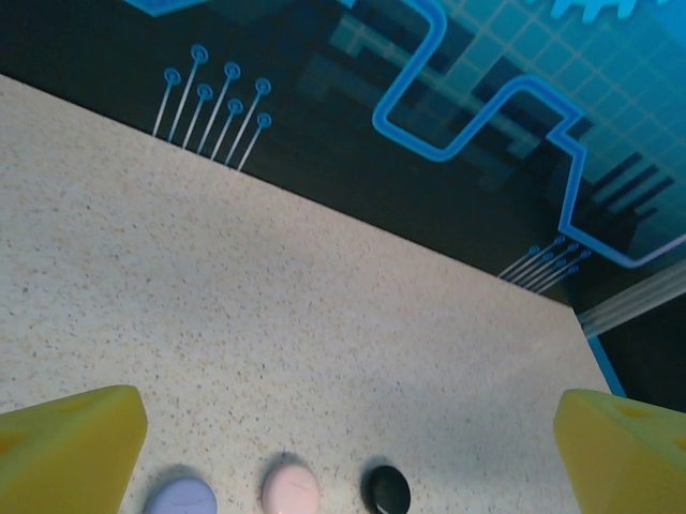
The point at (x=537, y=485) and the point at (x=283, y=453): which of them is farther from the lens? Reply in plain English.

Seen from the camera, of the point at (x=537, y=485) and the point at (x=283, y=453) the further one is the point at (x=537, y=485).

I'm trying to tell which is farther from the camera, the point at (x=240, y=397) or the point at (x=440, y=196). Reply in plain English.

Comparing the point at (x=240, y=397) with the point at (x=440, y=196), the object at greater depth is the point at (x=440, y=196).

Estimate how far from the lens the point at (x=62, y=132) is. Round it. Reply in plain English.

From the viewpoint of this photo, the point at (x=62, y=132) is 45 centimeters away.

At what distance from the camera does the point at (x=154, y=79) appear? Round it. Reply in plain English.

The distance from the camera to the point at (x=154, y=79) is 46 centimeters.

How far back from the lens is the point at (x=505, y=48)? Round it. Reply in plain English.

As far as I can tell, the point at (x=505, y=48) is 46 centimeters from the camera.

